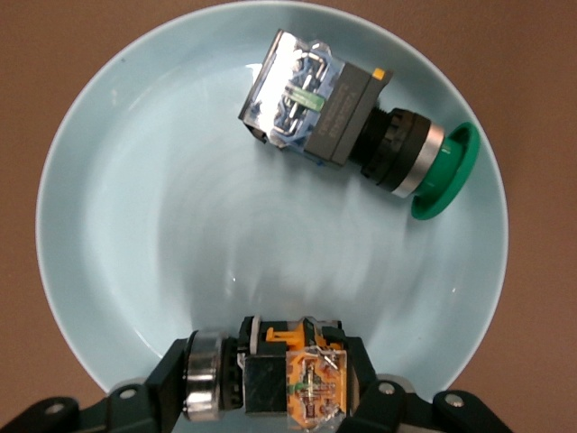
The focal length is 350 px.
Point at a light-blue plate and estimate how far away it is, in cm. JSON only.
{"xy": [161, 225], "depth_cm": 15.3}
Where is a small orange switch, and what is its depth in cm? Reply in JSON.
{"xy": [293, 379], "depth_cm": 13.1}
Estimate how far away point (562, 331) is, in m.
0.160
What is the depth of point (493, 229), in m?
0.135
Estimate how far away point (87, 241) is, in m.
0.152
